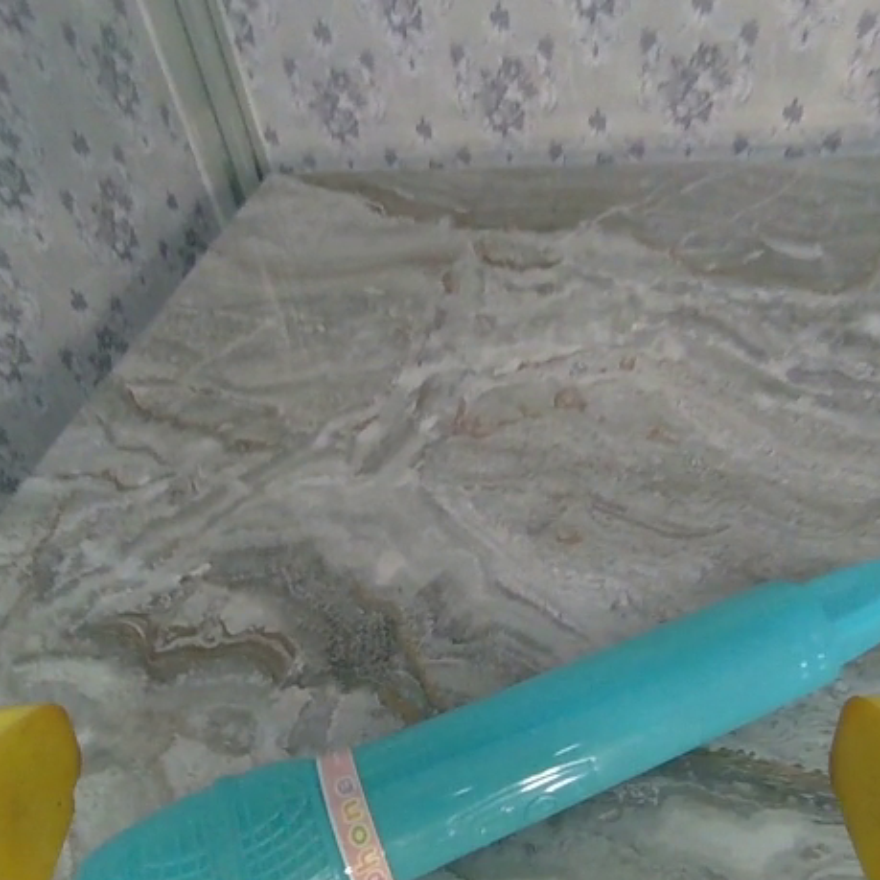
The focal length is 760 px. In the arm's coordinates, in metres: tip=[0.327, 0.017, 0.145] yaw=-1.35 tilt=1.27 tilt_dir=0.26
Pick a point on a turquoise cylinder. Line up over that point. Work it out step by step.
Turquoise cylinder: at (545, 739)
Going straight down, the gripper lands: below the image
Gap right in the image: about 0.013 m
Gap up in the image: about 0.045 m
Image right, in the arm's axes = (cos(yaw), sin(yaw)) = (cos(-1.35), sin(-1.35)) = (0.219, -0.976)
Image up, in the arm's axes = (-sin(yaw), cos(yaw)) = (0.976, 0.219)
Move = gap right * image right + gap up * image up = 0.013 * (0.219, -0.976) + 0.045 * (0.976, 0.219) = (0.047, -0.003) m
Target = tip + move = (0.327, 0.017) + (0.047, -0.003) = (0.374, 0.014) m
Distance to move = sqrt(0.047^2 + (-0.003)^2) = 0.047 m
Lined up before moving (within 0.02 m)? 0.047 >= 0.02, so no
